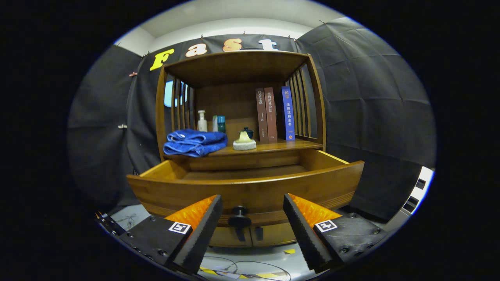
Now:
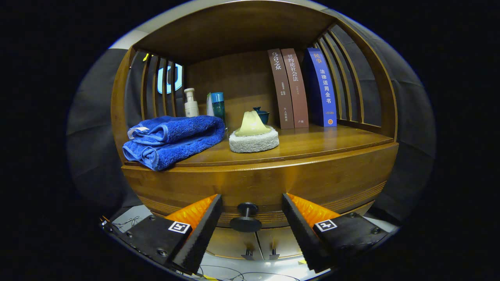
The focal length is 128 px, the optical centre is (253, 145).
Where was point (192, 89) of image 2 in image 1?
[203, 111]
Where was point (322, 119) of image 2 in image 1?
[285, 135]
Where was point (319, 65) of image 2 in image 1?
[286, 100]
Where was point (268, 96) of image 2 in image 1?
[252, 119]
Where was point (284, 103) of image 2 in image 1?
[262, 126]
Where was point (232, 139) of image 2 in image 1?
[234, 144]
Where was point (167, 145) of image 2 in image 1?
[202, 145]
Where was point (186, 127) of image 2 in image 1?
[212, 137]
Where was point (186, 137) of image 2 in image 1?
[211, 142]
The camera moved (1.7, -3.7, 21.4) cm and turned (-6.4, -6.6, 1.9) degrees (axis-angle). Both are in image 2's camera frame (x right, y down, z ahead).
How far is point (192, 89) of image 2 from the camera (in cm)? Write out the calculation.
Same point in image 1: (203, 111)
Lens distortion: too large to triangulate
Depth: about 33.2 cm
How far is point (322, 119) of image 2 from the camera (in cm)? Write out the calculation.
Same point in image 1: (285, 135)
Lens distortion: too large to triangulate
Depth: about 28.8 cm
